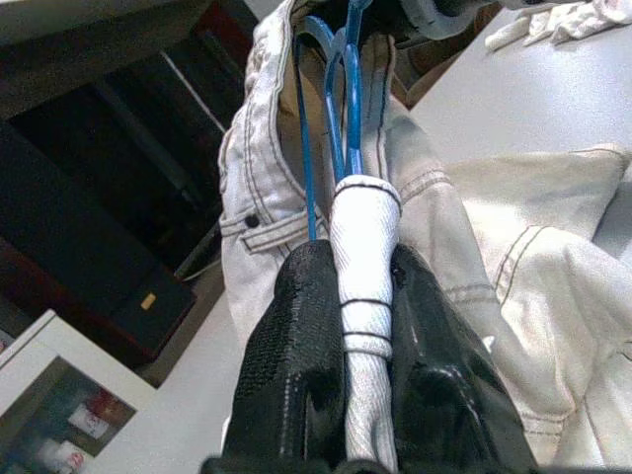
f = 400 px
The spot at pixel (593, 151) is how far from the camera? 291 millimeters
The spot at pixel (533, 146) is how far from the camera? 385 millimeters
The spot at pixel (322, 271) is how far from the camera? 73 millimeters
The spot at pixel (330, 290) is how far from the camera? 69 millimeters
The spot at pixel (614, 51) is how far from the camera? 420 millimeters
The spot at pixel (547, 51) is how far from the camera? 544 millimeters
